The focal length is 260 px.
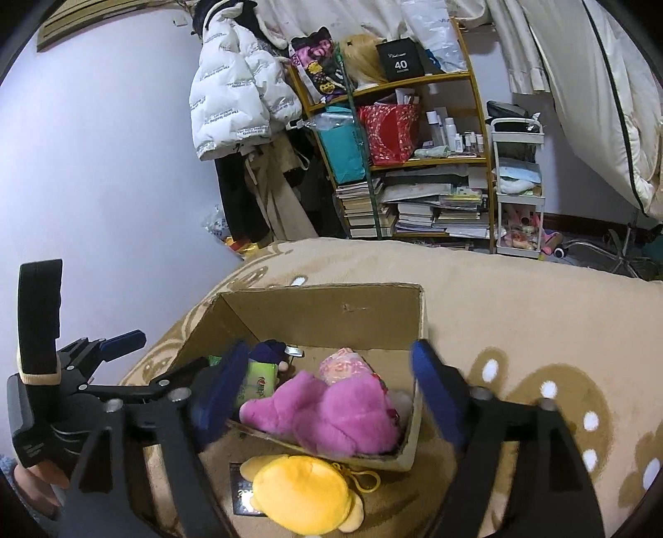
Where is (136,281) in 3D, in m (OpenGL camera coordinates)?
(-0.931, -0.031, -0.969)

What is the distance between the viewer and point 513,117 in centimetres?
55.4

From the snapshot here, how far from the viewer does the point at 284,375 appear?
1.004 ft

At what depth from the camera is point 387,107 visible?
0.774 meters

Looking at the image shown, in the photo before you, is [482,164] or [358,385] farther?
[482,164]

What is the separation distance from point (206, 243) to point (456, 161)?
4.031ft

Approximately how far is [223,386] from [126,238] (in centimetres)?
124.4

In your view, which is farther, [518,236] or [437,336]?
[518,236]

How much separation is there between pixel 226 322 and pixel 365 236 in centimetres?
95.5

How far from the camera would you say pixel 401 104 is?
0.754 metres

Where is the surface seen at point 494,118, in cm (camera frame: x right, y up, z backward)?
(53.3, 50.9, -59.0)

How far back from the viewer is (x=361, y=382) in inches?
5.74

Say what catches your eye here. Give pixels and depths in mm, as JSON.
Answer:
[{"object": "pink plush toy", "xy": [332, 414], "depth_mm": 134}, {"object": "green tissue pack", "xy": [257, 381], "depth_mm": 235}, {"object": "yellow plush", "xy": [303, 493], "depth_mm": 156}, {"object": "open cardboard box", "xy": [327, 315], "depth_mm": 272}]

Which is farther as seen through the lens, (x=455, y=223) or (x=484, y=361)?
(x=455, y=223)

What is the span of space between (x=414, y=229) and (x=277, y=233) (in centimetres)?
65.8

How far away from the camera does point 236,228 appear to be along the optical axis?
3.763 ft

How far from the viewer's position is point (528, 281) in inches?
11.66

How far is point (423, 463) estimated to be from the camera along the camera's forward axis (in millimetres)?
177
